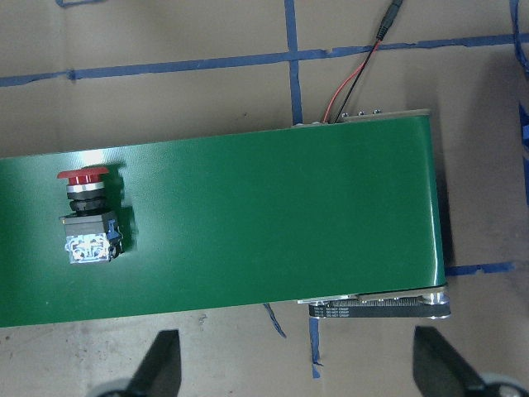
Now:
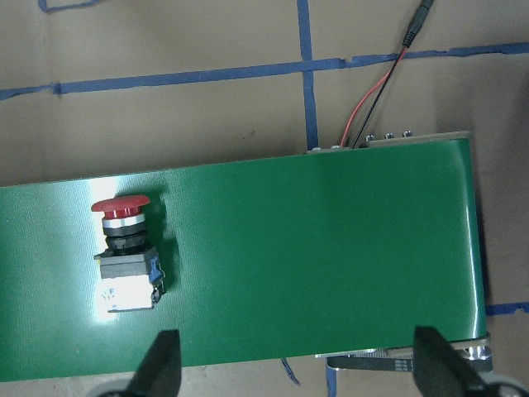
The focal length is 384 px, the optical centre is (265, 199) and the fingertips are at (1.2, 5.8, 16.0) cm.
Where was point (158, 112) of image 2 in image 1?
[161, 95]
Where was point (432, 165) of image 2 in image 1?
[397, 138]
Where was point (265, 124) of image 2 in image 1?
[256, 106]
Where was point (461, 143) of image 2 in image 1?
[423, 119]
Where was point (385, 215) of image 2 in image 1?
[356, 180]
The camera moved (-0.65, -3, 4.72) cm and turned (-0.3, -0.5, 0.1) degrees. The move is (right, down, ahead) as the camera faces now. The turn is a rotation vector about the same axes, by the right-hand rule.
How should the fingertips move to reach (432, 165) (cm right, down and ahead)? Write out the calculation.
Same point in image 1: (397, 138)
Lens distortion: small
With the camera's turn undone = (397, 138) rotated by (0.3, 0.5, -0.1) degrees = (401, 136)
Shift in x = 401 − 432 = -31 px
Pixels from centre = 401 − 265 = 136 px
Depth = (focal length × move right − pixels from centre × move ahead) / shift = (384 × (-0.65) − 136 × 4.72) / (-31) = (-249.6 − 641.92) / (-31) = -891.52 / (-31) = 28.8 cm
Right of the camera = (x − centre x) × depth / focal length = (432 − 265) × 28.8 / 384 = 12.5 cm
Down from the camera = (y − centre y) × depth / focal length = (165 − 199) × 28.8 / 384 = -2.6 cm
Offset = (right, down, depth) − fingertips = (12.5, -2.6, 28.8) − (1.2, 5.8, 16.0) = (11.3, -8.4, 12.8) cm
Is that point where the fingertips would close? no
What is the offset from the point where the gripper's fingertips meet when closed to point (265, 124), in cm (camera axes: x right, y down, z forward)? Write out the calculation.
Same point in image 1: (256, 106)
Lens distortion: small
With the camera's turn undone = (256, 106) rotated by (0.3, 0.5, -0.1) degrees = (259, 104)
Shift in y = 104 − 124 = -20 px
Pixels from centre = 104 − 199 = -95 px
Depth = (focal length × move down − pixels from centre × move ahead) / shift = (384 × (-3) − (-95) × 4.72) / (-20) = (-1152 − (-448.4)) / (-20) = -703.6 / (-20) = 35.2 cm
Right of the camera = (x − centre x) × depth / focal length = (265 − 265) × 35.2 / 384 = 0.0 cm
Down from the camera = (y − centre y) × depth / focal length = (124 − 199) × 35.2 / 384 = -6.9 cm
Offset = (right, down, depth) − fingertips = (0.0, -6.9, 35.2) − (1.2, 5.8, 16.0) = (-1.2, -12.7, 19.2) cm
Is that point where the fingertips would close? no
